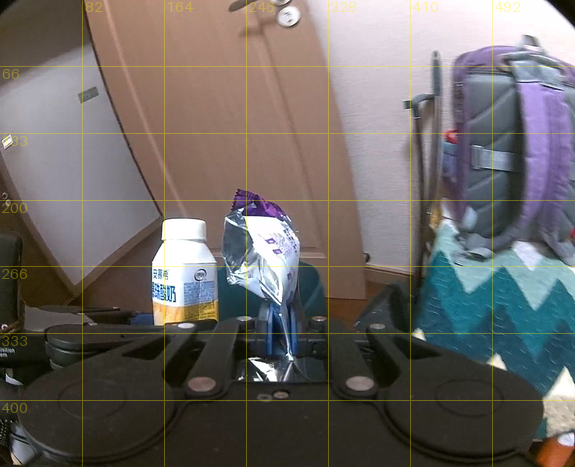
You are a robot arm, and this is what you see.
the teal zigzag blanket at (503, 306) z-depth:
347 mm
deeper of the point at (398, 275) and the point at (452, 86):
The point at (398, 275)
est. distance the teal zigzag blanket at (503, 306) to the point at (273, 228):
464 mm
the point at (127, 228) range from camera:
1971 mm
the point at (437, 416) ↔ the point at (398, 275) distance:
973 mm
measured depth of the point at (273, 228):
143 mm
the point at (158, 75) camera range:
677 mm
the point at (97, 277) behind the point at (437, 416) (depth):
1749 mm
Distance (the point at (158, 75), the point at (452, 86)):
860 mm
